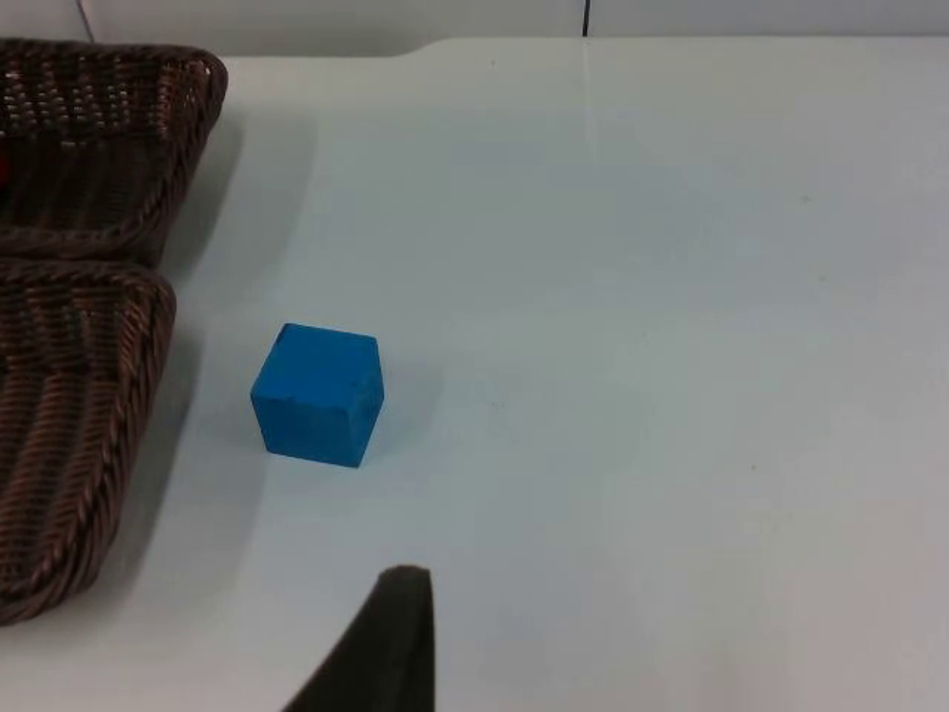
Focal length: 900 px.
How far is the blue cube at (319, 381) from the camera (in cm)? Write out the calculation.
True size ≈ 6.8 cm
Endpoints: (306, 458), (329, 328)
Apparent size = √((329 − 306)² + (458 − 328)²) = 132 px
Distance = focal length × true size ÷ apparent size = 900 × 6.8 ÷ 132 = 46.4 cm
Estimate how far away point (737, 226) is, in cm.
58.4
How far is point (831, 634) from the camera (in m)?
0.408
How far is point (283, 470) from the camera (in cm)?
46.6
